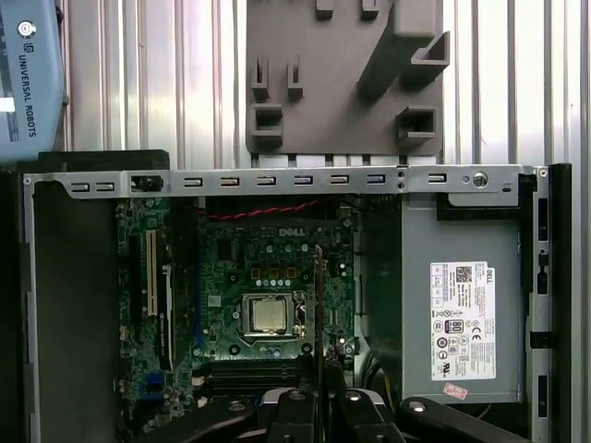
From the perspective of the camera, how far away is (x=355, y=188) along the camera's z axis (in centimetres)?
22.2

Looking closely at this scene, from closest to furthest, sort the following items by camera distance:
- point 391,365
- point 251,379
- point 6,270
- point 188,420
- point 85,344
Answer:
1. point 188,420
2. point 6,270
3. point 391,365
4. point 85,344
5. point 251,379

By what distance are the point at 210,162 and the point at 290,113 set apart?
9.9 cm

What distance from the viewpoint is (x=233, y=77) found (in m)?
0.387

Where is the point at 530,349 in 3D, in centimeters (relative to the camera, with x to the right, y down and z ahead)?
(14.9, 7.9, 23.0)

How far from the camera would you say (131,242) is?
371 millimetres

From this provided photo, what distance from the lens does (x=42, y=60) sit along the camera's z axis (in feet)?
1.146

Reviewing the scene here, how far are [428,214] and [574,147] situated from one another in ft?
0.914

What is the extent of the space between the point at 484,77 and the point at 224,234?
1.064 feet

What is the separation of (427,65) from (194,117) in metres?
0.240

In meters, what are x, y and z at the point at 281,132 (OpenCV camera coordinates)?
(-0.014, -0.088, 0.347)

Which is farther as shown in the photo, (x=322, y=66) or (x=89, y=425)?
(x=322, y=66)

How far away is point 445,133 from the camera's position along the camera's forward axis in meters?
0.390

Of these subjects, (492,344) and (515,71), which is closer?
(492,344)

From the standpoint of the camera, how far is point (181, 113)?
1.268 feet

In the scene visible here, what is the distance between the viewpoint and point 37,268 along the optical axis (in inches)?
9.02

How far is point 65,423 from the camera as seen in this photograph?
267 millimetres
